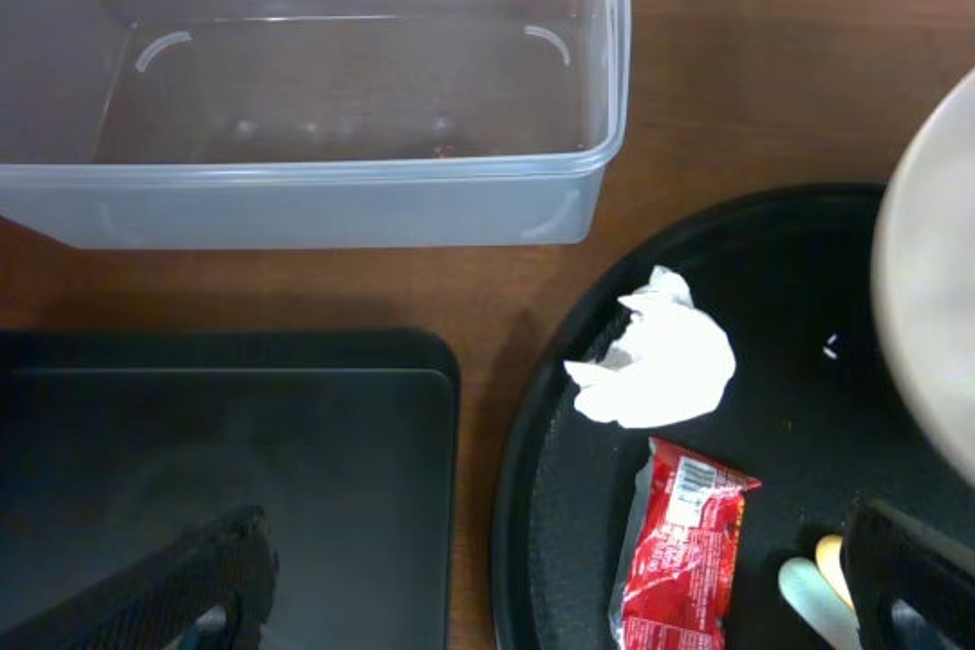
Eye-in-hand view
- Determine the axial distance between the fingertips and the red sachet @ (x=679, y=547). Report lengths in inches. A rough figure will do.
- 5in
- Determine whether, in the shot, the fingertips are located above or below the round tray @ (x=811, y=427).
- below
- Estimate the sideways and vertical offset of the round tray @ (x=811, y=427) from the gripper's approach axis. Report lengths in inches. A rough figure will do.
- 5in to the right / 4in down
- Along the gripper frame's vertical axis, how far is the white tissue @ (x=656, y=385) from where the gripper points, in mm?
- 63mm down
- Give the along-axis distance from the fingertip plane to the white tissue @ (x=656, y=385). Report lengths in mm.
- 148mm
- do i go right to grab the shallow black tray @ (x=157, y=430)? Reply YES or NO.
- NO
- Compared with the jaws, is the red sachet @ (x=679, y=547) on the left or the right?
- right
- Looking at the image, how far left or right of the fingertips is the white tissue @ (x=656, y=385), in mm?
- 41mm to the right
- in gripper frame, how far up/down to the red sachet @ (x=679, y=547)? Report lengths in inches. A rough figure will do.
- 5in down
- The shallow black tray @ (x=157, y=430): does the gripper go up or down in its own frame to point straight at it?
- down
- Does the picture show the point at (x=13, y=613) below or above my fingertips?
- below
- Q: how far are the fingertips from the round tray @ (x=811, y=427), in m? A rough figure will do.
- 0.23m
